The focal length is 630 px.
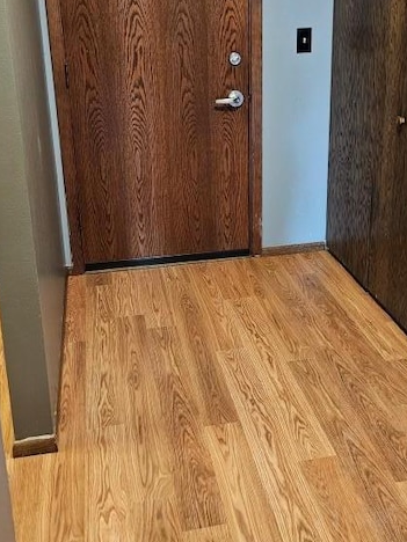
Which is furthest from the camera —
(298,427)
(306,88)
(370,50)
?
(306,88)

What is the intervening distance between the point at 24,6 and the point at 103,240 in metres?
1.33

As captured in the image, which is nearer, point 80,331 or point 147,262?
point 80,331

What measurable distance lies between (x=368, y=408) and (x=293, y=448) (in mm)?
344

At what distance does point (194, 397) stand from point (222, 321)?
56cm

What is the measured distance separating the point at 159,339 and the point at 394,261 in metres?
1.05

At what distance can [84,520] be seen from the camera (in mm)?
1851

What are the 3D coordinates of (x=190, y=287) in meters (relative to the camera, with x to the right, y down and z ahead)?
(-0.06, 0.08, 3.14)

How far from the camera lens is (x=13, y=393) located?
6.65ft

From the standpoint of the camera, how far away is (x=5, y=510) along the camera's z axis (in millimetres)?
1164

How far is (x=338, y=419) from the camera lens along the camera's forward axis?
7.16 ft

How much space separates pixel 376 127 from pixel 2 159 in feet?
5.36

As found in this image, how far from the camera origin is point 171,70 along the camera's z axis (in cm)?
303

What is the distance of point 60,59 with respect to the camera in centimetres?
292

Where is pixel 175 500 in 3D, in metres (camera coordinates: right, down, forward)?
(-0.07, 0.65, 1.90)

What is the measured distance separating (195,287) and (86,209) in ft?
2.23

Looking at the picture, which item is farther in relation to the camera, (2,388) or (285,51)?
(285,51)

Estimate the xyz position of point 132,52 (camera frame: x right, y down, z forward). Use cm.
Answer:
(-34, -104, 297)

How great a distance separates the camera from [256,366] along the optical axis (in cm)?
250

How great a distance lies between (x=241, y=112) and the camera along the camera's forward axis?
3.17 meters

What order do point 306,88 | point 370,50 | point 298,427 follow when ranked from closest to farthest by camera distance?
point 298,427 → point 370,50 → point 306,88

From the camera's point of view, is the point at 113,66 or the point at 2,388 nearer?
the point at 2,388

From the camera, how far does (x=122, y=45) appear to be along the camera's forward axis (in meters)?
2.95
